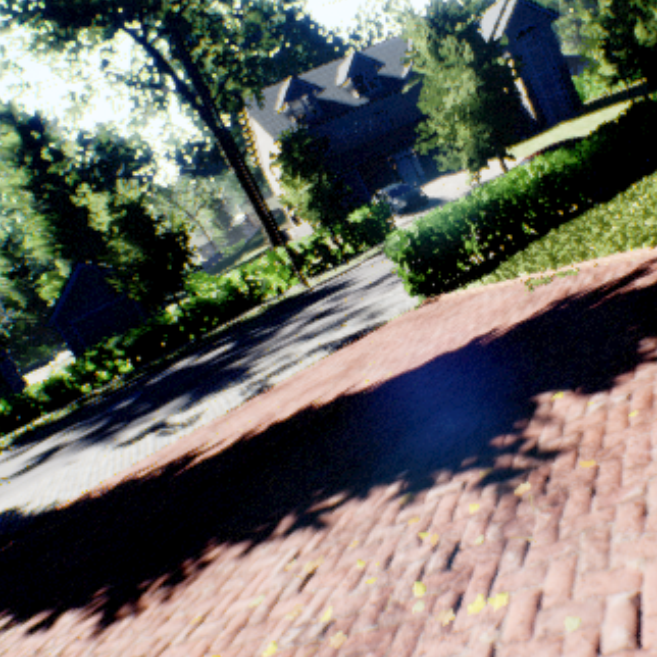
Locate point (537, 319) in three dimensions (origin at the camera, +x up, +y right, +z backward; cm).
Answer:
(12, 259, -772)

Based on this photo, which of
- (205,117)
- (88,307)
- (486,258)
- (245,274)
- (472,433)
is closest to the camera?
(472,433)

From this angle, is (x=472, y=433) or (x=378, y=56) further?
(x=378, y=56)

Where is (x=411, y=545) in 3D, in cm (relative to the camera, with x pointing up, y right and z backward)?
(-138, 56, -424)

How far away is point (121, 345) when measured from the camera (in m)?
30.0

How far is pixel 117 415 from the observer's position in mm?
21487

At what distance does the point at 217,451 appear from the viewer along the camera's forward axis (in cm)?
1083

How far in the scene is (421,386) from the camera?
767 centimetres

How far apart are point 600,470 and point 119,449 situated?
1428 centimetres

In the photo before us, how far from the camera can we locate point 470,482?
458cm

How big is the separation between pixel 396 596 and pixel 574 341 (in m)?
3.39

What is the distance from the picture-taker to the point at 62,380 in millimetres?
29623

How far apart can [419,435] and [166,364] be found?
22.0 meters

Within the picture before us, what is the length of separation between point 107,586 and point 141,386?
18.4 metres

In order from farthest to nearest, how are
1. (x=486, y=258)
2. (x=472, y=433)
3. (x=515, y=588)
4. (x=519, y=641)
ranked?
(x=486, y=258) > (x=472, y=433) > (x=515, y=588) > (x=519, y=641)

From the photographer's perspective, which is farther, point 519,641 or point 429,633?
point 429,633

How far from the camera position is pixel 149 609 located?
18.7ft

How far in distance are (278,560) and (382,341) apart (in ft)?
26.6

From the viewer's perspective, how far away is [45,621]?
6924 mm

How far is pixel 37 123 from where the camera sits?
68367mm

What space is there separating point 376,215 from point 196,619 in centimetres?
2901

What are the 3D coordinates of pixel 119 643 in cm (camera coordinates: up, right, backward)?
(-233, -149, -537)

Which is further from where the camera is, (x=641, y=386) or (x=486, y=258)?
(x=486, y=258)
